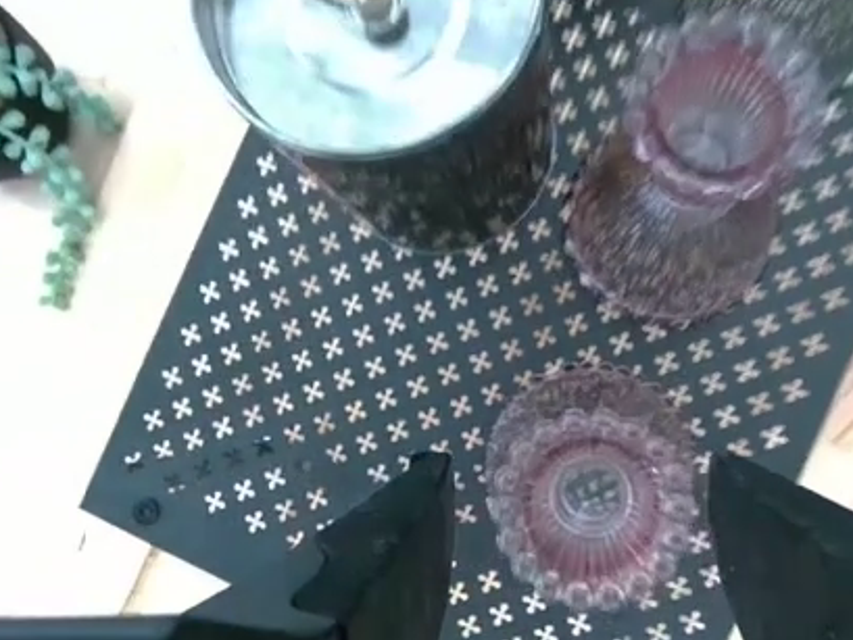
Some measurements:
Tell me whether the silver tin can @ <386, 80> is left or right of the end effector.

left

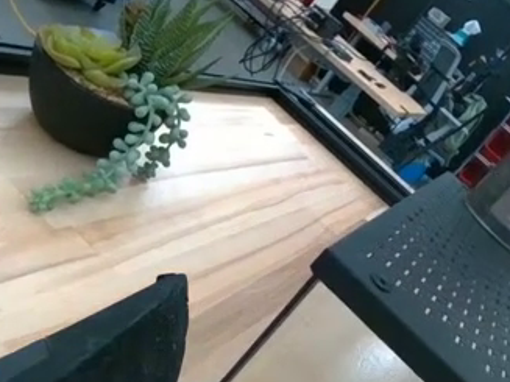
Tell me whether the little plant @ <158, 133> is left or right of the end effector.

left

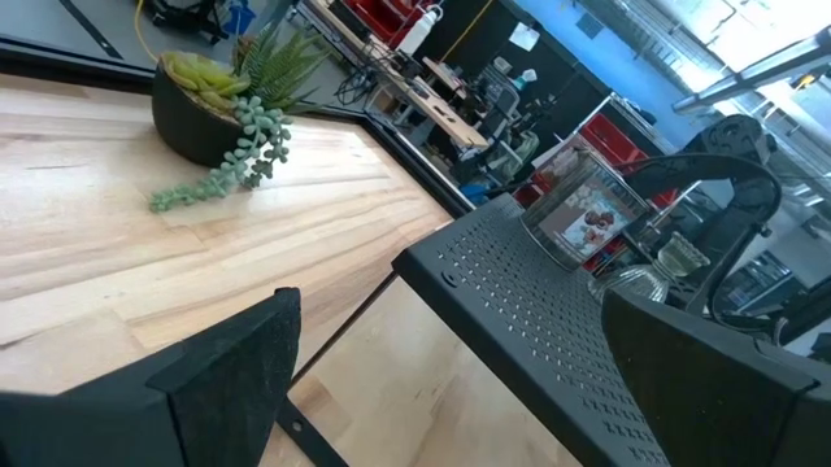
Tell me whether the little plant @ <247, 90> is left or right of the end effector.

left

